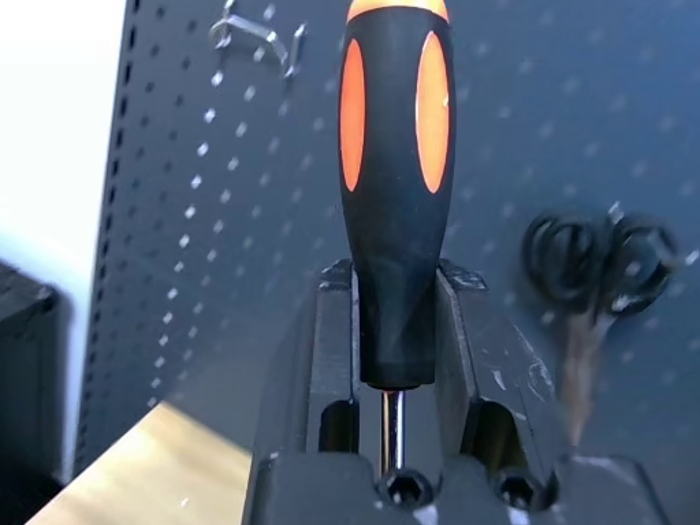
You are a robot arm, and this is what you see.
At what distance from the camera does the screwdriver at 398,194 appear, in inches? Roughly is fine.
4
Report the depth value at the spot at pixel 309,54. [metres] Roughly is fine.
0.31
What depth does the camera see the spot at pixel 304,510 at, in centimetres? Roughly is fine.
6
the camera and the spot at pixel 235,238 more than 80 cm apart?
no
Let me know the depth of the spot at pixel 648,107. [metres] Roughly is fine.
0.26
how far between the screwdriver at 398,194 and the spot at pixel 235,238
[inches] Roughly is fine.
11
